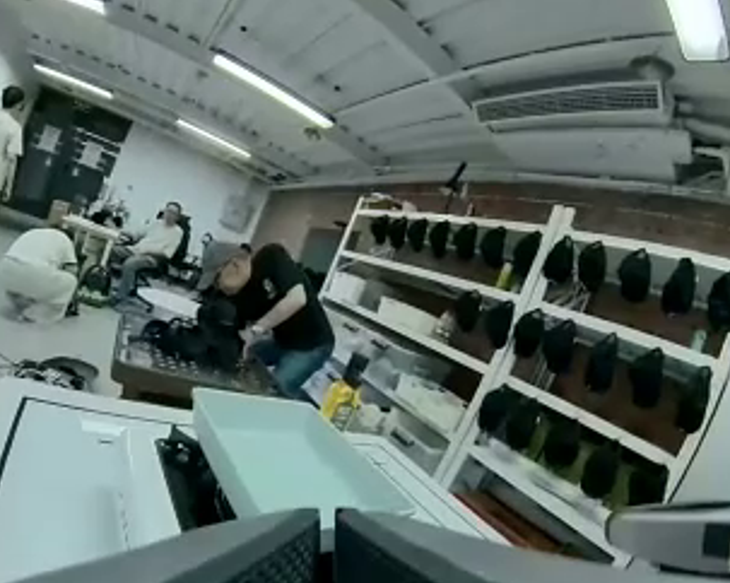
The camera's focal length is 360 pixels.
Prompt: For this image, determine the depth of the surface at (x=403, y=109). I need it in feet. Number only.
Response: 11.1

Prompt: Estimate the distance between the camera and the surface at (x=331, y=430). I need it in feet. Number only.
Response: 1.3

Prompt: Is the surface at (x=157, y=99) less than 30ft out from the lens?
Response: yes

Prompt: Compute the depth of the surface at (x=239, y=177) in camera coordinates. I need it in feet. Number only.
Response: 17.2

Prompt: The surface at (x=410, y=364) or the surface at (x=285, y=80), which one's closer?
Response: surface at (x=410, y=364)

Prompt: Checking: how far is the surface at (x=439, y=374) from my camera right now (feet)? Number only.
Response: 8.6

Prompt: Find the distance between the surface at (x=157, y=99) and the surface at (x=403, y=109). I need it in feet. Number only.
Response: 11.4

